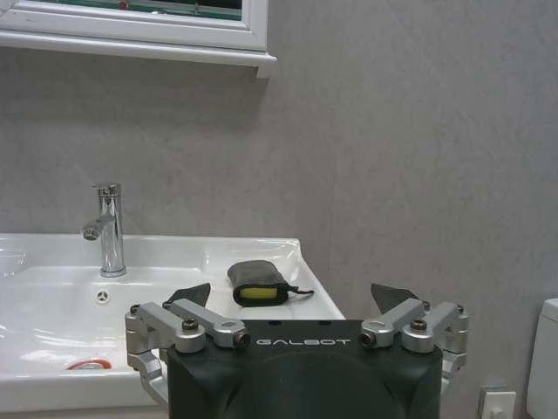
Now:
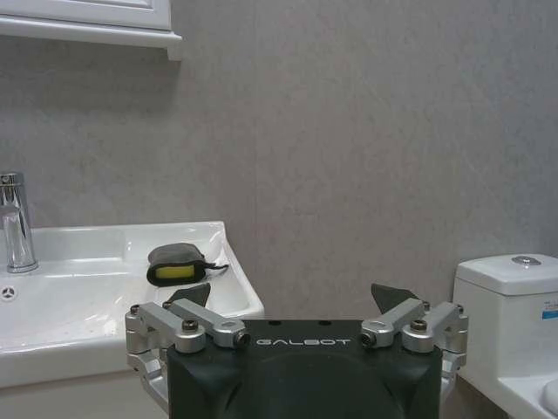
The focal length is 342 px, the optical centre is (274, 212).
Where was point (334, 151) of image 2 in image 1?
[415, 173]
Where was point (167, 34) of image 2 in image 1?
[262, 55]
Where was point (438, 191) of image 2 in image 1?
[527, 220]
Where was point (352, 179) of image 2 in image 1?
[433, 202]
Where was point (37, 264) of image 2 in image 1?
[126, 270]
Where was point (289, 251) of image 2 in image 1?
[361, 273]
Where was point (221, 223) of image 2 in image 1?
[297, 240]
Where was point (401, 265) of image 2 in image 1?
[479, 296]
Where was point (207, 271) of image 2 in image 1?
[290, 293]
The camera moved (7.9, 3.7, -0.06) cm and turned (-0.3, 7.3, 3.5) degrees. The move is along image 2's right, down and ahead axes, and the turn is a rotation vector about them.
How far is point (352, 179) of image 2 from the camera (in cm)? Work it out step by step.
In image 1: (433, 202)
Lens distortion: small
Corrected for the turn = (433, 202) rotated by (0.3, -7.3, -3.5) degrees = (382, 193)
Disparity in x = 382 - 352 = 30 px
Pixels from centre = 382 - 274 = 108 px
Depth = (focal length × move right - pixels from centre × move ahead) / disparity = (342 × 7.9 - 108 × (-0.06)) / 30 = (2701.8 - (-6.48)) / 30 = 2708.28 / 30 = 90.3 cm
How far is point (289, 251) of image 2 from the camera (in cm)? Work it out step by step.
In image 1: (361, 273)
Lens distortion: small
Corrected for the turn = (361, 273) rotated by (0.3, -7.3, -3.5) degrees = (319, 266)
Disparity in x = 319 - 289 = 30 px
Pixels from centre = 319 - 274 = 45 px
Depth = (focal length × move right - pixels from centre × move ahead) / disparity = (342 × 7.9 - 45 × (-0.06)) / 30 = (2701.8 - (-2.7)) / 30 = 2704.5 / 30 = 90.2 cm
